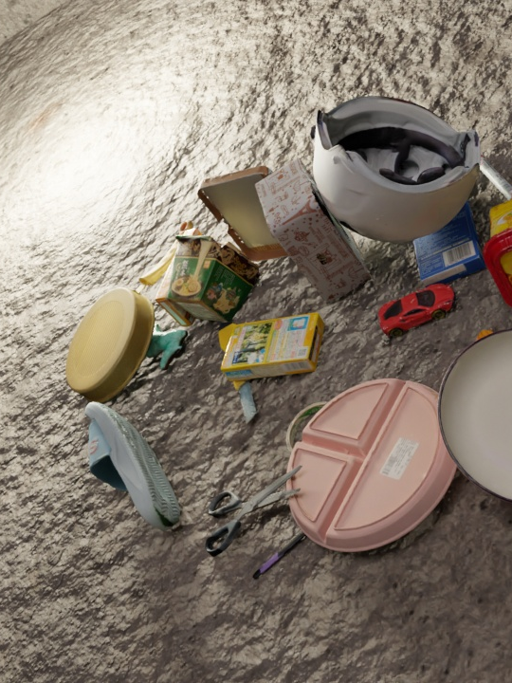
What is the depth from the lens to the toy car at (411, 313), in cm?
115.1
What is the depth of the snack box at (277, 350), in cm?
124.1
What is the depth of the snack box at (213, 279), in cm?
138.0
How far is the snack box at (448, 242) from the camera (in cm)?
120.5
